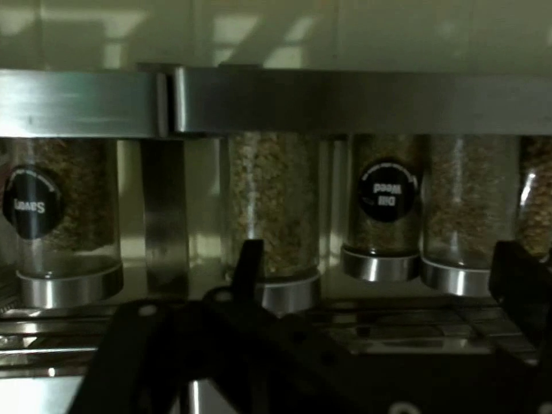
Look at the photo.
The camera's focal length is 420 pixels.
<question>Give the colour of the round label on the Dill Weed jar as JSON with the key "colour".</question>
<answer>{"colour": "black"}</answer>
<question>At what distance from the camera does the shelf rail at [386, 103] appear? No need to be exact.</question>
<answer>16 centimetres.</answer>
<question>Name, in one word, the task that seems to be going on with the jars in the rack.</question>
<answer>Organizing</answer>
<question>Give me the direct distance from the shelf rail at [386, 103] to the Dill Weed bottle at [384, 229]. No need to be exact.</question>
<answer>7 centimetres.</answer>
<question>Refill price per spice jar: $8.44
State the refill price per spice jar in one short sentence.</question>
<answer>The refill price is $8.44 per spice jar.</answer>
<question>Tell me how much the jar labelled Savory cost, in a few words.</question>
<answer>Can't tell from the photo.</answer>
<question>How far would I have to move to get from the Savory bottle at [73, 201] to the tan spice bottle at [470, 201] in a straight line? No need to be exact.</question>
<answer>17 centimetres.</answer>
